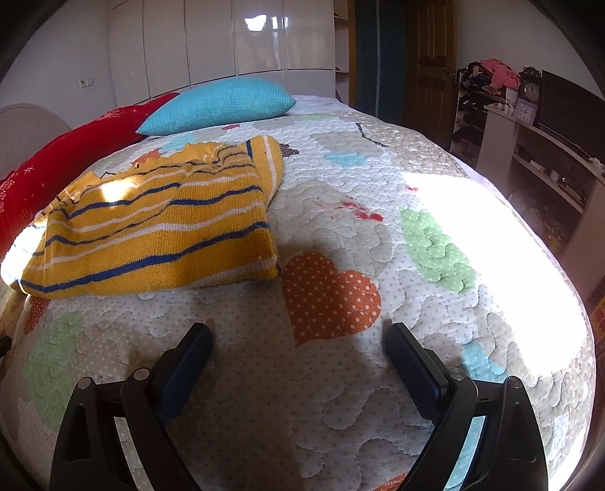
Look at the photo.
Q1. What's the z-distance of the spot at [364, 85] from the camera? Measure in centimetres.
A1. 223.7 cm

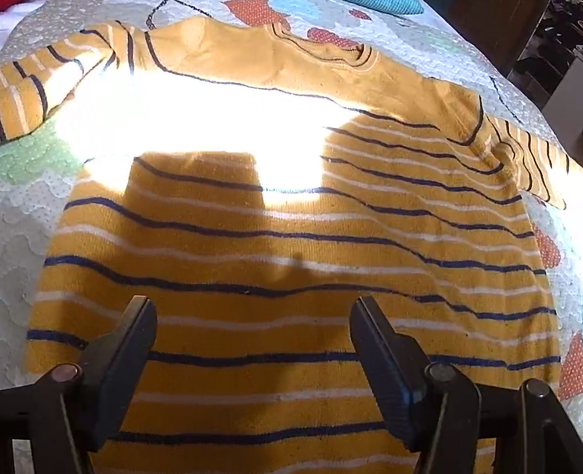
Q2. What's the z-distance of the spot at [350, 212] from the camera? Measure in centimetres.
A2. 23.2 cm

